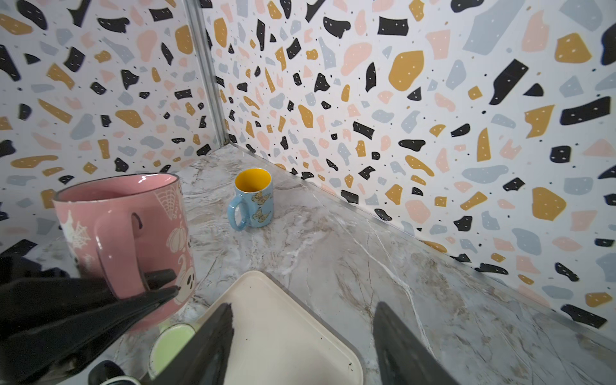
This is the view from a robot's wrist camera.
From the wrist camera's view, on which side of the gripper, left or right, could another object sit while sharing the glazed pink ceramic mug located at <153, 213>'s side? Answer in JSON.

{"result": "left"}

Which direction, right or left, would the glazed pink ceramic mug located at <153, 213> travel in this view if relocated to the gripper's other side? Answer in JSON.

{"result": "right"}

